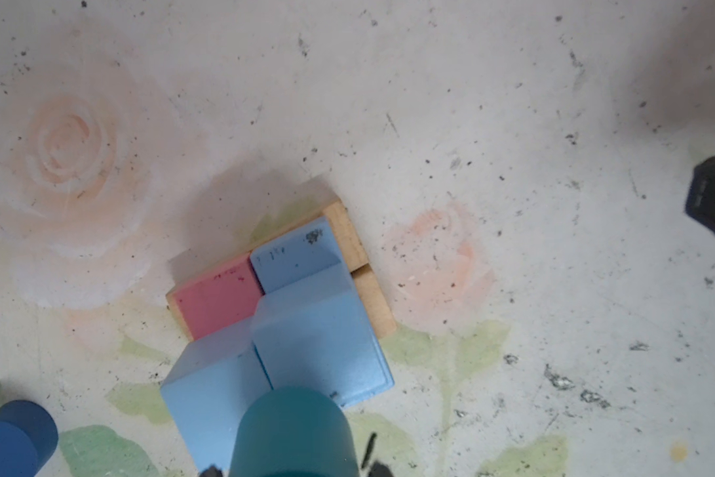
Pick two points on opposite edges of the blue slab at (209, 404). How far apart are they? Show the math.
Actual size ≈ 2.9 cm
Edges: (174, 420), (268, 380)
Apparent size = √((268 − 174)² + (420 − 380)²) = 102 px
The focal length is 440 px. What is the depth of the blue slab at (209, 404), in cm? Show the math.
Depth = focal length × actual size ÷ apparent size = 440 × 2.9 ÷ 102 = 12.5 cm
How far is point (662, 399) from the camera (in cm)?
18.2
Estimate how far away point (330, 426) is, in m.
0.10
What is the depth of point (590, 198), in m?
0.17
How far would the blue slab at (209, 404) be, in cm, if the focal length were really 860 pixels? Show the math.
Depth = focal length × actual size ÷ apparent size = 860 × 2.9 ÷ 102 = 24.5 cm
